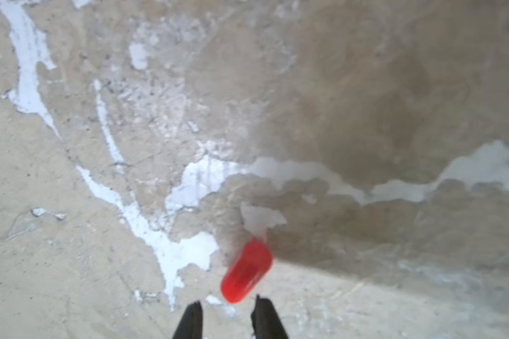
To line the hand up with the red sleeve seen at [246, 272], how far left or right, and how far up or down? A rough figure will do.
6 mm right / 2 mm up.
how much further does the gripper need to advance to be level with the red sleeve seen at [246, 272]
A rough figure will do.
16 mm.
